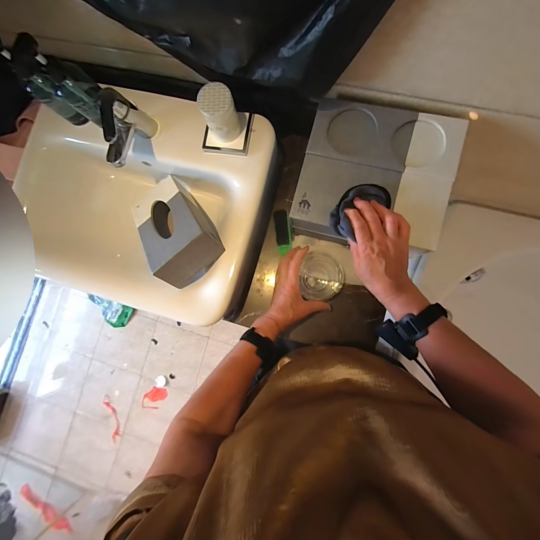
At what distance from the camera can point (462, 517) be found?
0.150 metres

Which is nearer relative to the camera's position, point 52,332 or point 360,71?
point 360,71

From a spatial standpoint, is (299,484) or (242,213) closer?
(299,484)

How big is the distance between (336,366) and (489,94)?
1.497 ft

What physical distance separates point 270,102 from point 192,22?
0.244 metres

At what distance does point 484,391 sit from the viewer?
1.021 feet

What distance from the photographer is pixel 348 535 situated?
0.454 feet

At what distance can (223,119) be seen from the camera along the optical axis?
43.8 centimetres

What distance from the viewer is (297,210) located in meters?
0.463

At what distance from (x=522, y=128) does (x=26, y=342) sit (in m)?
2.134

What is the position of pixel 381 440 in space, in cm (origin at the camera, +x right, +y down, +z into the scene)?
(8.7, 13.2, 20.2)

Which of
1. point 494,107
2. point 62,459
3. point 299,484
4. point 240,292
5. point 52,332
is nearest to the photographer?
point 299,484

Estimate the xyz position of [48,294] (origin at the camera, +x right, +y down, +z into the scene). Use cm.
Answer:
(-122.7, 13.3, 143.8)

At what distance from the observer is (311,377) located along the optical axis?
31.6 cm

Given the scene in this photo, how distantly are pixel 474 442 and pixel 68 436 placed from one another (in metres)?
1.795

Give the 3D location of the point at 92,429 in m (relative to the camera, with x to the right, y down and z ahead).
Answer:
(-0.893, 0.801, 1.304)

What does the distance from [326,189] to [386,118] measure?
0.499ft

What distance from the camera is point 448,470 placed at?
0.579 ft

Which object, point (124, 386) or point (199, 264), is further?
point (124, 386)

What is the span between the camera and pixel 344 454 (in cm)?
19.8

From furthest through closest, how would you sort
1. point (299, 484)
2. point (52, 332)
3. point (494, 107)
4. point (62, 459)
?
point (52, 332) → point (62, 459) → point (494, 107) → point (299, 484)

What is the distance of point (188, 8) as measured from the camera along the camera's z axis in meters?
0.319

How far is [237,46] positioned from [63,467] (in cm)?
182.8
